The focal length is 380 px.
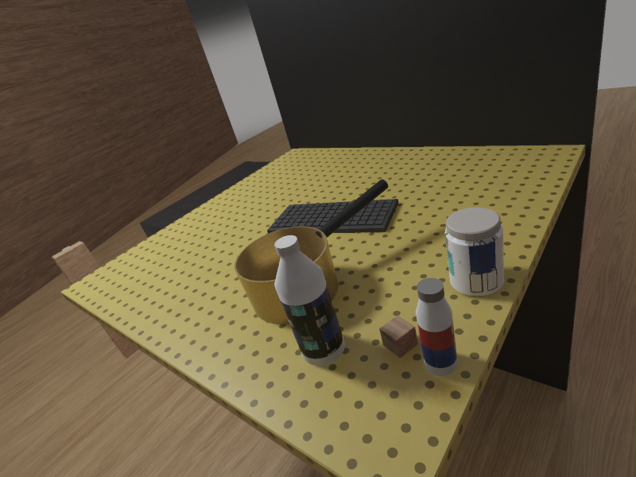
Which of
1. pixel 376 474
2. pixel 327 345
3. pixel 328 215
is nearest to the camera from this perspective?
pixel 376 474

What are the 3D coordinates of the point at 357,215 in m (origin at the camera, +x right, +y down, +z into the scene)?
(0.091, -0.052, 0.885)

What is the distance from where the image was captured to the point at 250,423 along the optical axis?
0.53 meters

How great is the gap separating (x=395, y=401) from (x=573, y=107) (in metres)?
0.84

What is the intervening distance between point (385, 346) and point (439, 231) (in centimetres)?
31.3

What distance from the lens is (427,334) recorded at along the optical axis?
463 mm

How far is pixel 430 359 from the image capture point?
0.49 meters

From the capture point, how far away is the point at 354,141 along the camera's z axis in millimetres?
1347

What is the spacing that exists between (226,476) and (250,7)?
1680 millimetres

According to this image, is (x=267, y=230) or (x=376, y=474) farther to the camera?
(x=267, y=230)

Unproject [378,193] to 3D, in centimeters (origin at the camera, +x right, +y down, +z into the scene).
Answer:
(11.6, -8.7, 74.4)

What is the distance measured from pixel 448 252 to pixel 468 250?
0.133 feet

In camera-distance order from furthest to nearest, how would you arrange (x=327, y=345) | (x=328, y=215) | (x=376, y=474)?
1. (x=328, y=215)
2. (x=327, y=345)
3. (x=376, y=474)

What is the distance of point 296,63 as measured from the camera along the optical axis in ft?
4.31

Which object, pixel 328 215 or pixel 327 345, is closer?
pixel 327 345

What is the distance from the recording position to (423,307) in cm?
45.1

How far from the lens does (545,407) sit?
4.421 ft

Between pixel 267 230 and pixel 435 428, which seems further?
pixel 267 230

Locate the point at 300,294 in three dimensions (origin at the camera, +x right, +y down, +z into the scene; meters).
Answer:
(-0.023, 0.072, 0.493)

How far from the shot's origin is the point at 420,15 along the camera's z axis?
99.8 centimetres

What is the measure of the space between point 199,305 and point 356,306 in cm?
32.8

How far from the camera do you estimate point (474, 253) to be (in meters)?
0.55

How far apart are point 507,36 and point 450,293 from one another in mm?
678
